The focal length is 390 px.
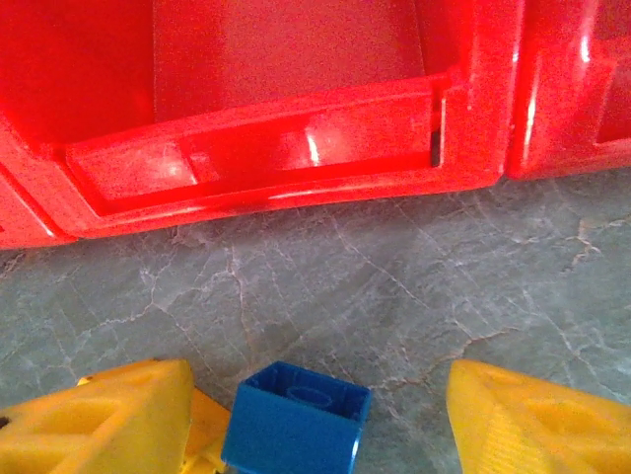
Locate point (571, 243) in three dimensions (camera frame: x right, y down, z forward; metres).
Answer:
(0.074, 0.003, 0.112)

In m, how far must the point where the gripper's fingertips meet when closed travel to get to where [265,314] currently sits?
0.040

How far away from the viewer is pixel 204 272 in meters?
0.134

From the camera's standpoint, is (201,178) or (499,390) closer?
(499,390)

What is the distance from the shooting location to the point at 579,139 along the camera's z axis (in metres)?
0.081

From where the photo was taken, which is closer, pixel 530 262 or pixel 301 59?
pixel 530 262

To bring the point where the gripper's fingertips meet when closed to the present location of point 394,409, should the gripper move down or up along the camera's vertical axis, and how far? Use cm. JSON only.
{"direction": "down", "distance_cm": 1.8}

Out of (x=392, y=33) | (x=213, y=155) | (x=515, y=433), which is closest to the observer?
(x=515, y=433)

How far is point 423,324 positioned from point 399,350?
0.011 m

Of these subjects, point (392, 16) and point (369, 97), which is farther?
point (392, 16)

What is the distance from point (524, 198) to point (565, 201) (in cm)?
1.1

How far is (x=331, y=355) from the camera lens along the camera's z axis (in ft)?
0.398

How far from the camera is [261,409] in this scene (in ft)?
0.304

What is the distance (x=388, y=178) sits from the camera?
0.304 ft

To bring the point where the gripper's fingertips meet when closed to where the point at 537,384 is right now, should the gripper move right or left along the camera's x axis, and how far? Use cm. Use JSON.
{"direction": "right", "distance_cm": 4.3}

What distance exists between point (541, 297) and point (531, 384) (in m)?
0.043

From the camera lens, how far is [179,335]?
0.133 meters

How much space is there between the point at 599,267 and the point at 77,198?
0.145 meters

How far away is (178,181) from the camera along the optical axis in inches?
3.89

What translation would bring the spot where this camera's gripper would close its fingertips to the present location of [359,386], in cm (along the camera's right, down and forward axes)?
(1.1, 1.0, 2.1)

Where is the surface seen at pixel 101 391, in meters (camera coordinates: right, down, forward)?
(-0.042, 0.030, 0.073)

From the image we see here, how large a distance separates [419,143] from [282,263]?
0.203 ft

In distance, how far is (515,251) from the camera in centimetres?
11.4

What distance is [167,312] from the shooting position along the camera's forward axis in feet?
0.443

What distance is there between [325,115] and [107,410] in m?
0.073

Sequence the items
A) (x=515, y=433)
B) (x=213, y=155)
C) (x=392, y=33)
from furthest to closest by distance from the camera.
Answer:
(x=392, y=33) → (x=213, y=155) → (x=515, y=433)

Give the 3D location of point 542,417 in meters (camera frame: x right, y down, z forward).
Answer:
(0.042, 0.034, 0.071)
